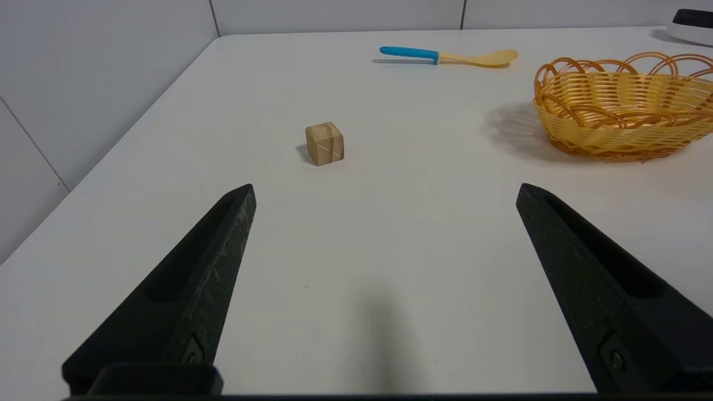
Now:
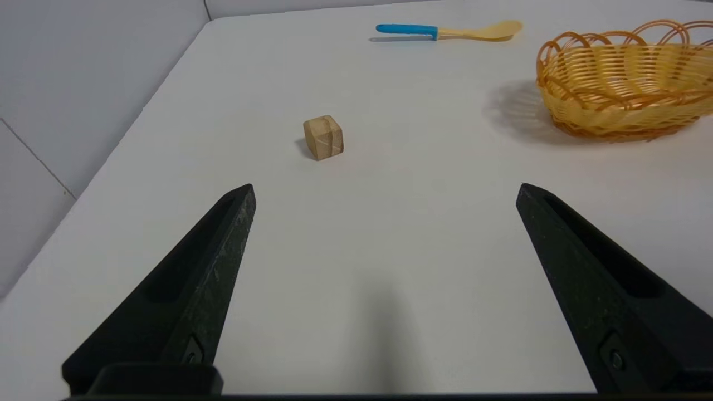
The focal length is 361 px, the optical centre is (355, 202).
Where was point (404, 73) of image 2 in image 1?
[405, 92]
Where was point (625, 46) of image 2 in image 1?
[617, 74]
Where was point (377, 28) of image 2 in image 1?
[381, 49]
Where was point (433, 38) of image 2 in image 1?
[434, 62]
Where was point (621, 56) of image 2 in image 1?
[614, 83]
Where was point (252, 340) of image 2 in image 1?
[242, 335]
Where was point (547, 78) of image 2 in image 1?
[544, 96]
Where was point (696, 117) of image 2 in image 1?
[687, 141]
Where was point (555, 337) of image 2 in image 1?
[556, 343]
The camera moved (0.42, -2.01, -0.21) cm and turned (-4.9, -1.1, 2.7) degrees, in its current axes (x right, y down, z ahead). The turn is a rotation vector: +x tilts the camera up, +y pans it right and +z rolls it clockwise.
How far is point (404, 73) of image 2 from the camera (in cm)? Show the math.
In image 1: (405, 92)
Lens distortion: small
Without the rotation = (405, 92) rotated by (4.9, 1.1, -2.7) degrees = (408, 54)
Parallax in y = 54 - 73 = -19 px
Pixels from centre = 54 - 202 = -148 px
Depth = (focal length * move down - pixels from centre * move ahead) / parallax = (361 * (-2.01) - (-148) * (-0.21)) / (-19) = (-725.61 - 31.08) / (-19) = -756.69 / (-19) = 39.8 cm
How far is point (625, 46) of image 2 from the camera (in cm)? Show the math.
In image 1: (617, 74)
Lens distortion: small
Without the rotation = (617, 74) rotated by (4.9, 1.1, -2.7) degrees = (630, 23)
Parallax in y = 23 - 46 = -23 px
Pixels from centre = 23 - 202 = -179 px
Depth = (focal length * move down - pixels from centre * move ahead) / parallax = (361 * (-2.01) - (-179) * (-0.21)) / (-23) = (-725.61 - 37.59) / (-23) = -763.2 / (-23) = 33.2 cm
